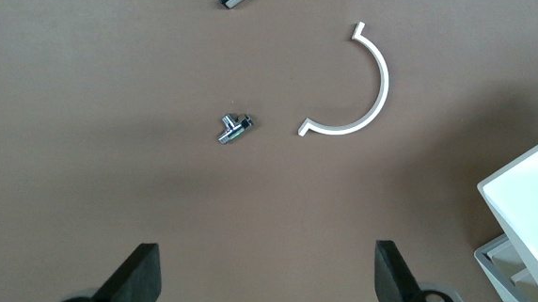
- Find how much the white curved clip is above or below the end effector axis, per the wrist camera.
- 7 mm up.
- In the direction the fingers point, how far is the white curved clip ahead of the jaws?
- 409 mm.
- Quick one: lateral offset from the jaws to the white curved clip?
- 37 mm right.
